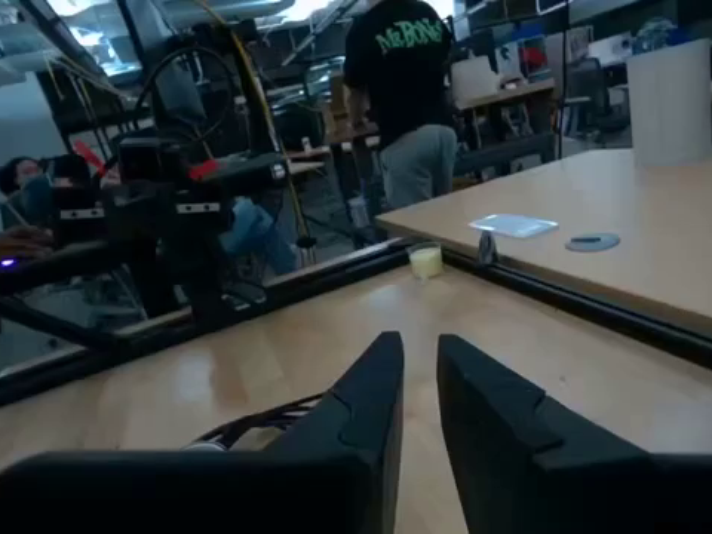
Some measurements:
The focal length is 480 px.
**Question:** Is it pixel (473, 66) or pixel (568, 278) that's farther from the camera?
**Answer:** pixel (473, 66)

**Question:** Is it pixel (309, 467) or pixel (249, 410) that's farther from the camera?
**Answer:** pixel (249, 410)

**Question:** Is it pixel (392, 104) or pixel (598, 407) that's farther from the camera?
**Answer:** pixel (392, 104)

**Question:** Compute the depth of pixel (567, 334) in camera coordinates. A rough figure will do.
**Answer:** 45cm

